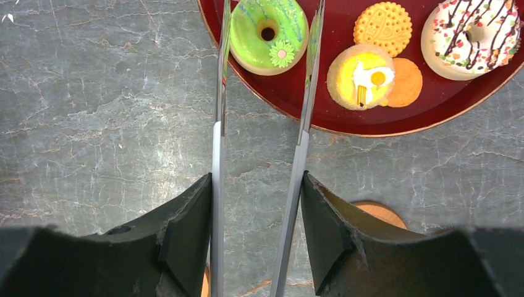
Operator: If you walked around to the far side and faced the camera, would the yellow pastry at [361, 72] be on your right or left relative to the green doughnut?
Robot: Left
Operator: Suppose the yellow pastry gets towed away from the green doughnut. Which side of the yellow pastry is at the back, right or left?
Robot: Left
